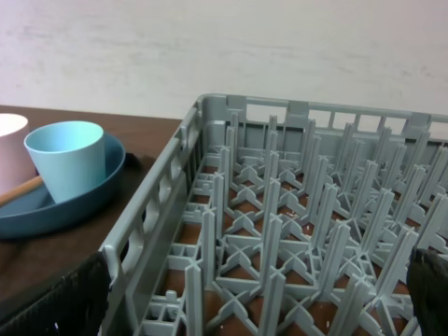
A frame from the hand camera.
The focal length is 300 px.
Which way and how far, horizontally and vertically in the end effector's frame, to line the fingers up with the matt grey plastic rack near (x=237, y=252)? left: 0.015 meters and down: 0.122 meters
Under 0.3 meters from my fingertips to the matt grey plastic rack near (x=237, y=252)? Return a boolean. true
